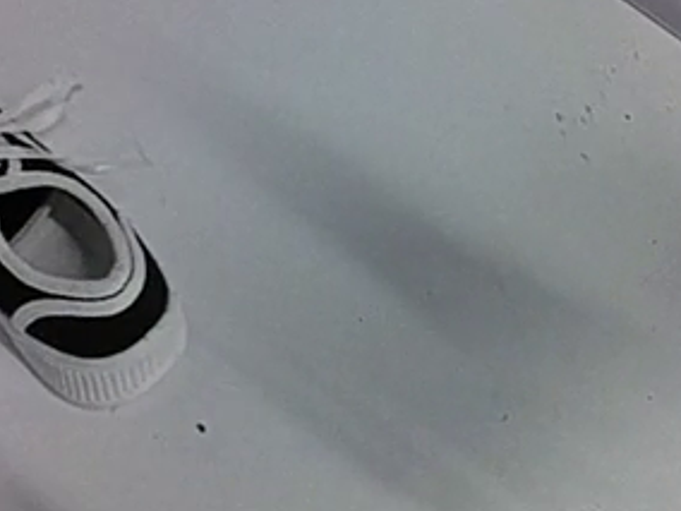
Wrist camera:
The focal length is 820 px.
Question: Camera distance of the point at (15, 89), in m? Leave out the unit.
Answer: 0.460

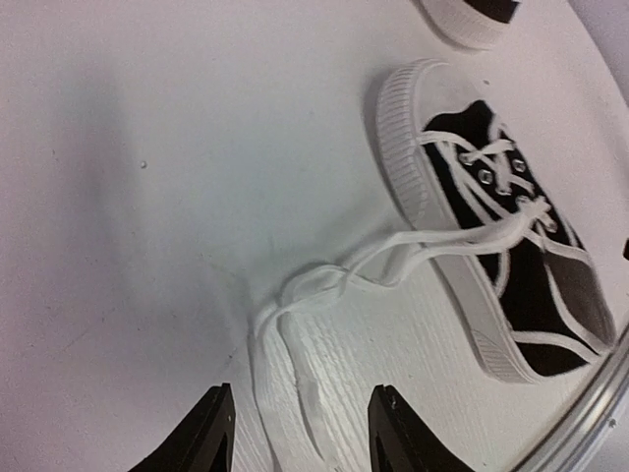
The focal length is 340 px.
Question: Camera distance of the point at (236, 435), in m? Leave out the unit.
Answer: 0.162

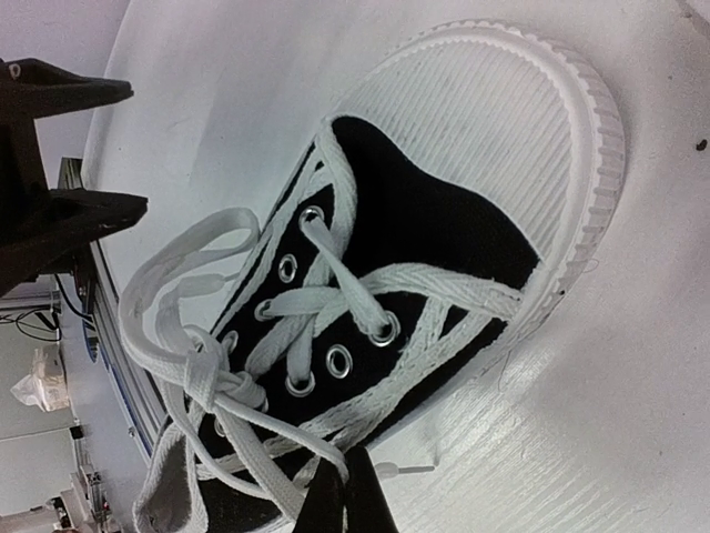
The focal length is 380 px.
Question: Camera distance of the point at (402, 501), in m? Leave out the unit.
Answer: 0.143

